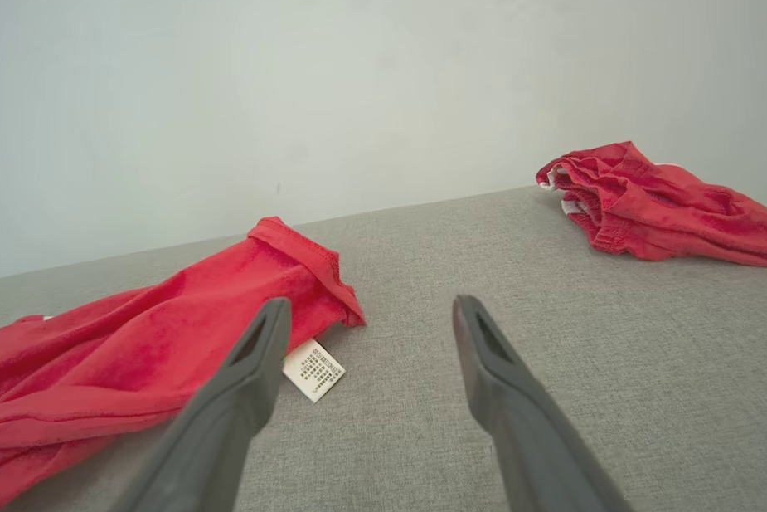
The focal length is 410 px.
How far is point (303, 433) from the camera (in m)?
0.215
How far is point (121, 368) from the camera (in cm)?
21.7
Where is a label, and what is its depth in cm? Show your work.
Pixel: (313, 370)
Opposite edges: (295, 386), (328, 353)
Span in pixels = sqrt((328 - 295)**2 + (386 - 353)**2) = 47 px
Actual span ~ 2.7 cm
Depth = focal length * actual span / span in pixels = 410 * 2.7 / 47 = 23.6 cm
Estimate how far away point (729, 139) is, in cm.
58.9
